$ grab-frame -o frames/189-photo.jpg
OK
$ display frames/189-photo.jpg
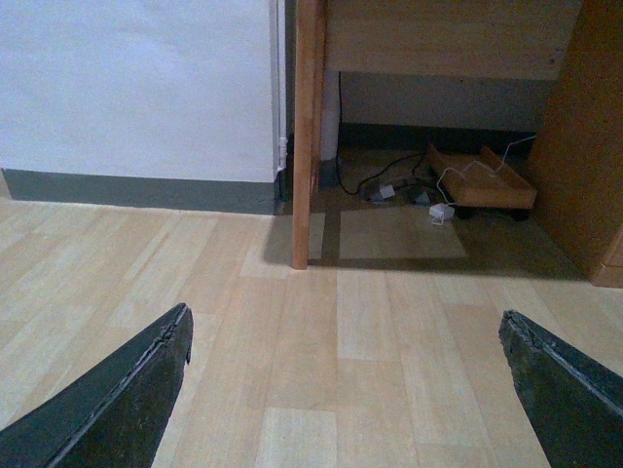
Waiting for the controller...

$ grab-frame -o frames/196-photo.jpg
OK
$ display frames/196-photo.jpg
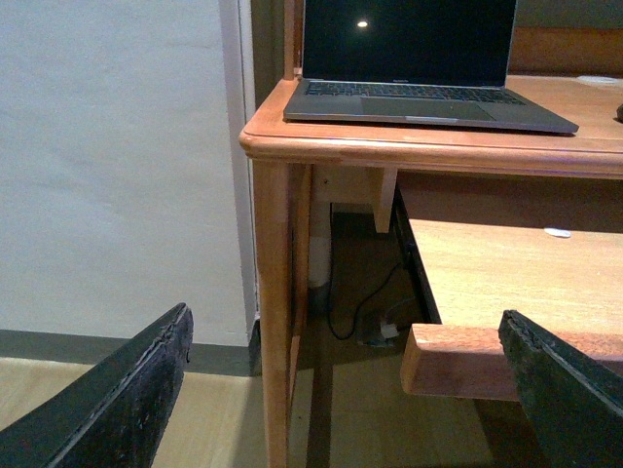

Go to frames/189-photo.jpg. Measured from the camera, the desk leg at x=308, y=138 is 0.800 meters away.
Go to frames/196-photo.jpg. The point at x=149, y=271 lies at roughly 0.826 meters from the camera.
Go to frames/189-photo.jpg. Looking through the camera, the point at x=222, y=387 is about 0.678 meters away.
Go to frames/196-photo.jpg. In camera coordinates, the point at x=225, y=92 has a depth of 0.632 meters.
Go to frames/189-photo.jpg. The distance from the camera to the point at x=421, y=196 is 1.359 meters.
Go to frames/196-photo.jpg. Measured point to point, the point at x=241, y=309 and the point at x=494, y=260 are 0.638 meters apart.
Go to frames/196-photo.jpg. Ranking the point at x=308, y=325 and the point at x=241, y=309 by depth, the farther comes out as the point at x=308, y=325.
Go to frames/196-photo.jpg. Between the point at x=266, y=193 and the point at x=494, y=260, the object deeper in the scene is the point at x=266, y=193.
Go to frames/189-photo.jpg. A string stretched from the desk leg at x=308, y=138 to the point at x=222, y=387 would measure 0.505 meters.
